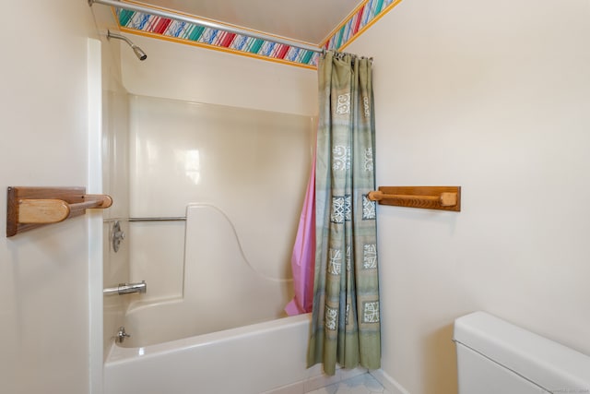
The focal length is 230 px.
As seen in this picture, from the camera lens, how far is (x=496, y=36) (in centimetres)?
84

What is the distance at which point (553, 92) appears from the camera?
2.31ft

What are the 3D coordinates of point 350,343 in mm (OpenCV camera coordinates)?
(294, 772, 1224)

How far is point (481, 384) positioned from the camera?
711 mm

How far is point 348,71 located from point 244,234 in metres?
1.34

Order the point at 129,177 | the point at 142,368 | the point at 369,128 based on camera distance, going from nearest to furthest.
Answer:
the point at 142,368
the point at 369,128
the point at 129,177

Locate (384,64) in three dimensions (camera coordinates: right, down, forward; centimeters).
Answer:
(51, -76, 133)

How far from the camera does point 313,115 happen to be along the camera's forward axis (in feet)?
6.59

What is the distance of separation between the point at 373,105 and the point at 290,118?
0.78 meters

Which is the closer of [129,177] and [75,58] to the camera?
[75,58]

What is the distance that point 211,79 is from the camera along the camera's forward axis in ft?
5.63

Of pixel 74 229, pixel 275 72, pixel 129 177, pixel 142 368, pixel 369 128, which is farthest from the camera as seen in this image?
pixel 275 72

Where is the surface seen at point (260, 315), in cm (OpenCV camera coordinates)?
(-27, 92, 180)

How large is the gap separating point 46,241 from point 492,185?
1.42 meters

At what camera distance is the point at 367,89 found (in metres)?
1.31

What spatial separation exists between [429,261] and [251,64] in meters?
1.81

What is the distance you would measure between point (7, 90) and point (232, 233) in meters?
1.38

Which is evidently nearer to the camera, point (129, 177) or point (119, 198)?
point (119, 198)

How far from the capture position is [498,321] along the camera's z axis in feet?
2.59

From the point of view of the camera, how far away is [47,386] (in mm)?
624

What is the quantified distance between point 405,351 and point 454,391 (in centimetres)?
25

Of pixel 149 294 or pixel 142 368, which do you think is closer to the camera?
pixel 142 368

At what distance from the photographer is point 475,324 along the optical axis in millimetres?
767
